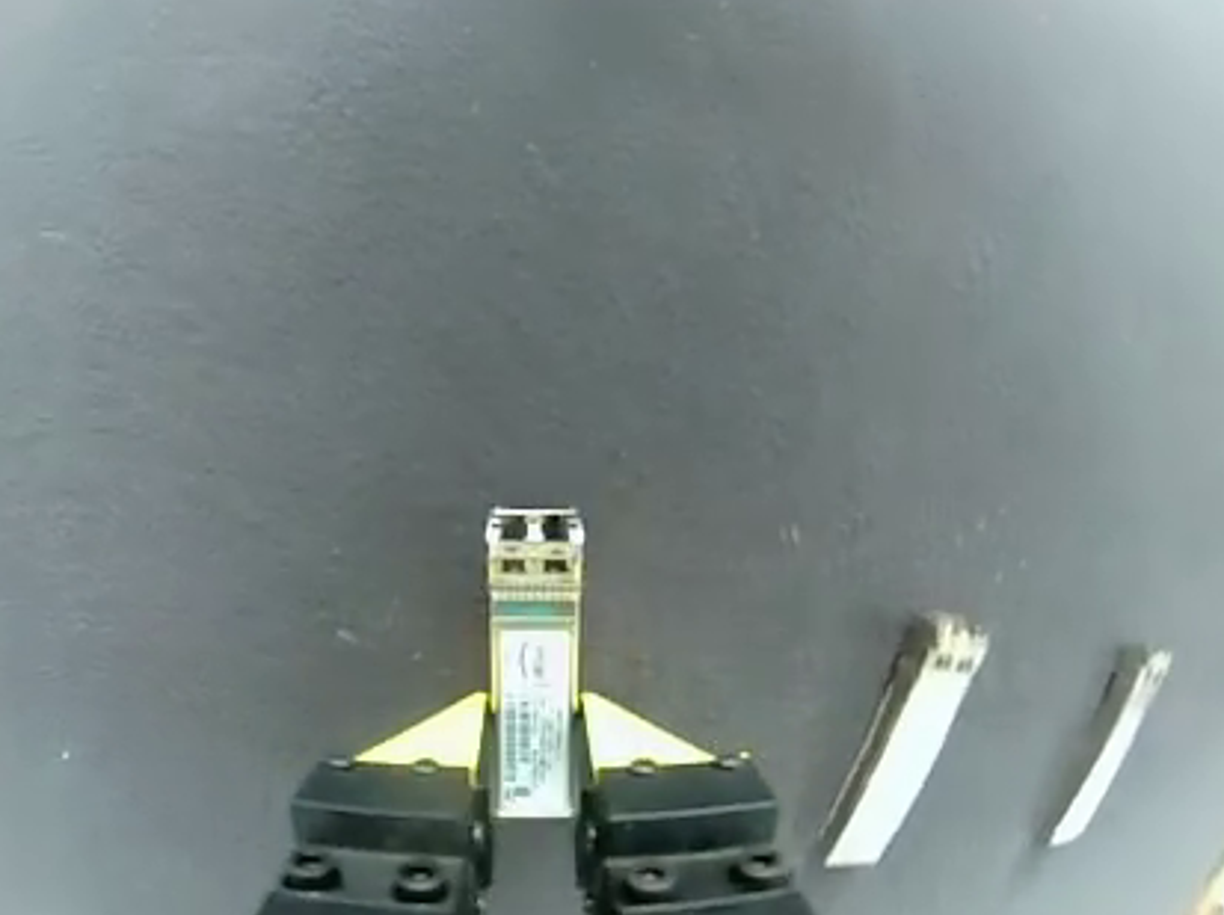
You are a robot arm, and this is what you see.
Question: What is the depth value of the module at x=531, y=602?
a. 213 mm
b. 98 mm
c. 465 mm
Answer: b. 98 mm

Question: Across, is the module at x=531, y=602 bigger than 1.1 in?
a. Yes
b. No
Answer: b. No

